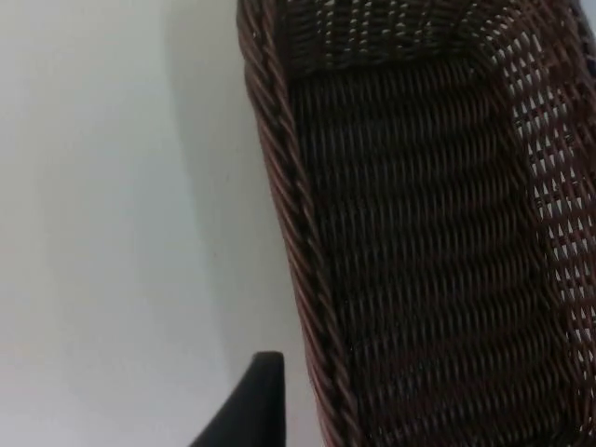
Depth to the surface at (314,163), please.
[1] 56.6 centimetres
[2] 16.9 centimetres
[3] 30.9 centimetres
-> 3
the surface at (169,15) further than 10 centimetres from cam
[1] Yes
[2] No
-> 1
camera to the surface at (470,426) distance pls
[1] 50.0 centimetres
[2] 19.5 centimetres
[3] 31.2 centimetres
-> 3
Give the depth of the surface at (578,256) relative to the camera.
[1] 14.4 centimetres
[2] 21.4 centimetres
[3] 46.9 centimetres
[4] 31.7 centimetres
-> 4
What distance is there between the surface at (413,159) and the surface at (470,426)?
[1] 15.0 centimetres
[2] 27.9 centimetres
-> 1
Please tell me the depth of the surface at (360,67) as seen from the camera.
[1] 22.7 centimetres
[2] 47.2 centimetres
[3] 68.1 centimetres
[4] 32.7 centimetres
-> 4
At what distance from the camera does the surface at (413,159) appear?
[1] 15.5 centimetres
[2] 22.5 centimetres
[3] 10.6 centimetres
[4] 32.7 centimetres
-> 4
